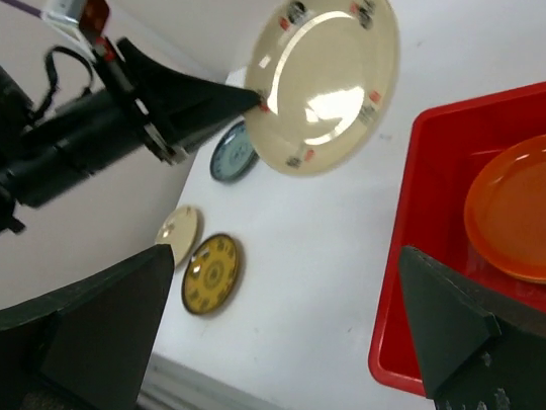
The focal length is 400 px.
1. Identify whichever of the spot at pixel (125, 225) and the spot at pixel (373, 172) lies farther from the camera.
the spot at pixel (125, 225)
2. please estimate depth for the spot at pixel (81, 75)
~88 cm
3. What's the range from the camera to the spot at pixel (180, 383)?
~66 cm
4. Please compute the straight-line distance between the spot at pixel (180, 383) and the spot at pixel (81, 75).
~67 cm
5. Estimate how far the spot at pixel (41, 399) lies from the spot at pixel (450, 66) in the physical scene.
~59 cm
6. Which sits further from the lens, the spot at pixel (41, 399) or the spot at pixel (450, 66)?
the spot at pixel (450, 66)
